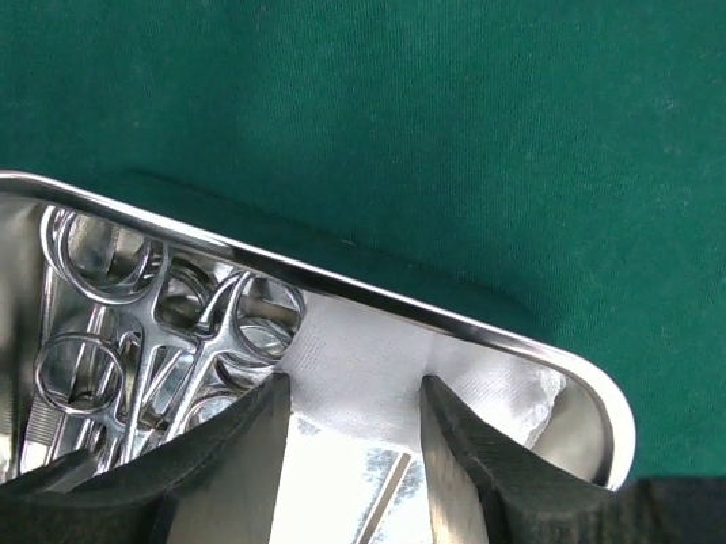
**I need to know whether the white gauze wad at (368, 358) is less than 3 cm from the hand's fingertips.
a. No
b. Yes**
b. Yes

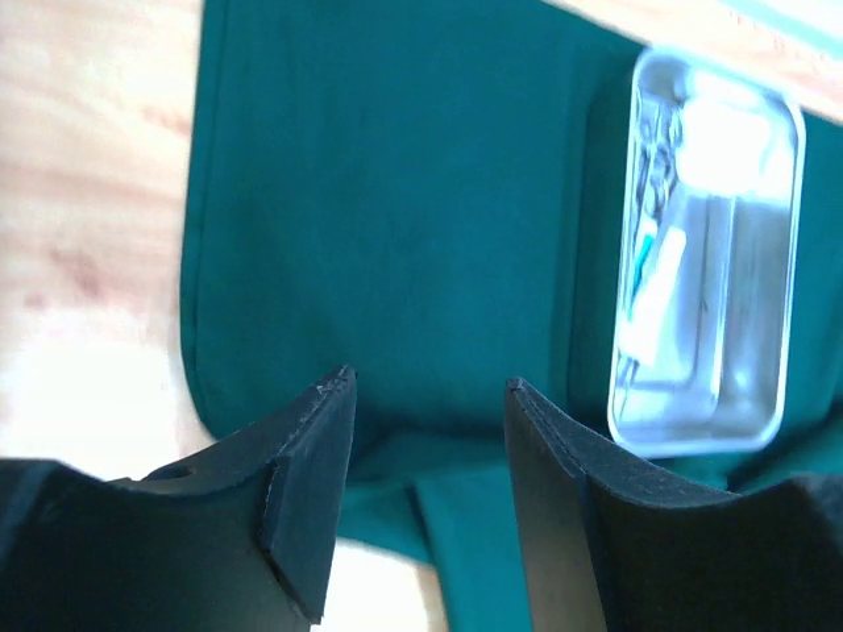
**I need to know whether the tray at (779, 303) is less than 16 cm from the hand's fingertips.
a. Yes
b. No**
b. No

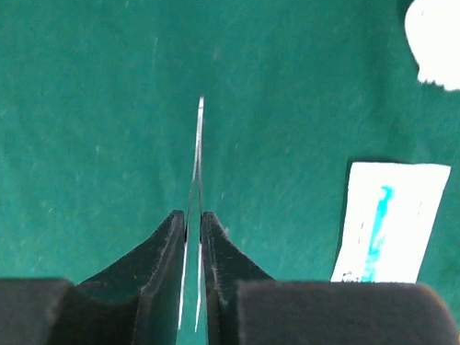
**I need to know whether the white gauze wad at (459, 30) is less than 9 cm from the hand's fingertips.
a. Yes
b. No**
b. No

